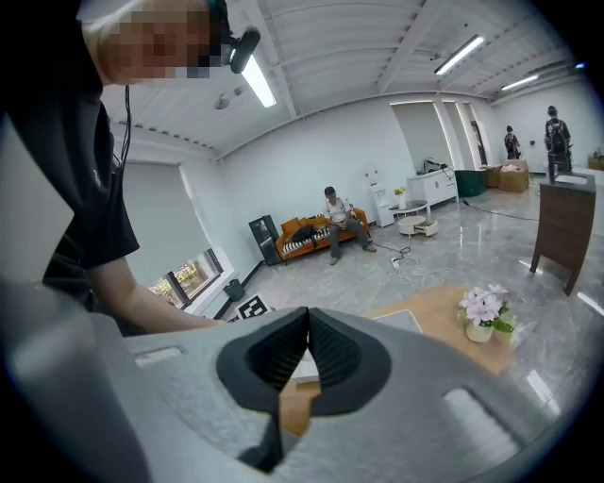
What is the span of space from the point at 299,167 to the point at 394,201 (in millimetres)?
2239

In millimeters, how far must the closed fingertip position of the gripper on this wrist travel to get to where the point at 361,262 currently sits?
1996

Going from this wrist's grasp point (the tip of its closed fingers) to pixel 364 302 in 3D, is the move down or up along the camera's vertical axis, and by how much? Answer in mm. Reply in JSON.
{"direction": "down", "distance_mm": 572}

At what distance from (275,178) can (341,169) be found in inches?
56.75

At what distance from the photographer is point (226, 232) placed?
269.1 centimetres

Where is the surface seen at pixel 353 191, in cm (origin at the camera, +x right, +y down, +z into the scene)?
(105.6, -101.4, 290.2)

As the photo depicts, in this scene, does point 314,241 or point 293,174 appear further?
point 293,174

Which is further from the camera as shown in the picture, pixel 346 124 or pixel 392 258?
pixel 346 124

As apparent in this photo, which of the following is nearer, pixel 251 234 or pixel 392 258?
pixel 392 258

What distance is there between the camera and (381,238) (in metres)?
2.341

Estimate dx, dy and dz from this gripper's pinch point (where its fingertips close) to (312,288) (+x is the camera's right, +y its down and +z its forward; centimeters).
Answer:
(11.6, 60.7, 169.3)

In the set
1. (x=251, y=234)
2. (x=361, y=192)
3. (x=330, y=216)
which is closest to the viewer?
(x=330, y=216)

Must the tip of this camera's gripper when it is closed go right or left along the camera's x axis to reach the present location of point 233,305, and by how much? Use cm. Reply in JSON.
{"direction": "left", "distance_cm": 116.3}

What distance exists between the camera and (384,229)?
8.577 ft

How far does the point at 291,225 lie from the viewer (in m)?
3.081

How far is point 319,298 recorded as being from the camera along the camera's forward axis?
1568 mm

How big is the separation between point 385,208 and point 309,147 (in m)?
2.049

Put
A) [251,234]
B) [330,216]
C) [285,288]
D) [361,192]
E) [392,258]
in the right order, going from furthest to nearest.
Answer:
[251,234]
[361,192]
[330,216]
[285,288]
[392,258]

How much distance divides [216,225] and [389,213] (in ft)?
11.298

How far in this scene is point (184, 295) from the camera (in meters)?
1.599

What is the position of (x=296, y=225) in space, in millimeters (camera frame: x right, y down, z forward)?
(-167, -260, 3062)

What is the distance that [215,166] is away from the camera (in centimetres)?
279.1

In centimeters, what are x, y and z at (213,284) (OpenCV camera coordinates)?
(-156.9, 80.6, 215.4)

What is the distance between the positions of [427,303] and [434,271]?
3.302 feet

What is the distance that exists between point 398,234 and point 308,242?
5.309 feet

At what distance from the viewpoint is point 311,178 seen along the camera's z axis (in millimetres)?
2909

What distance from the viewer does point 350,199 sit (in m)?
2.959
